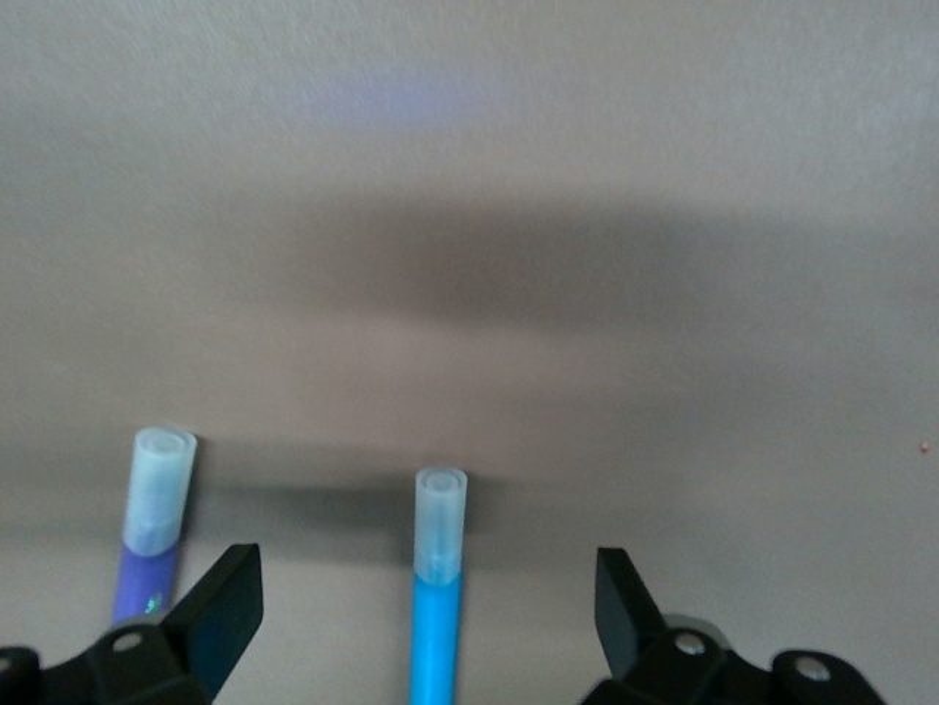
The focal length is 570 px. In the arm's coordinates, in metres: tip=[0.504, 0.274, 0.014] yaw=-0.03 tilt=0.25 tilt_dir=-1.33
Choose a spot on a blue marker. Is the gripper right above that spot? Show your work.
Blue marker: at (437, 597)
Where the gripper would land: (434, 535)
Offset right in the image ~ 0.001 m
Offset up in the image ~ -0.024 m
Image right, in the arm's axes = (cos(yaw), sin(yaw)) = (cos(-0.03), sin(-0.03)) = (1.000, -0.030)
Image up, in the arm's axes = (-sin(yaw), cos(yaw)) = (0.030, 1.000)
Move = offset right * image right + offset up * image up = 0.001 * (1.000, -0.030) + (-0.024) * (0.030, 1.000) = (0.000, -0.024) m
Target = tip + move = (0.504, 0.274) + (0.000, -0.024) = (0.504, 0.250) m
Distance to move = sqrt(0.000**2 + (-0.024)**2) = 0.024 m
Lined up (within 0.02 m)? 0.024 >= 0.02, so no
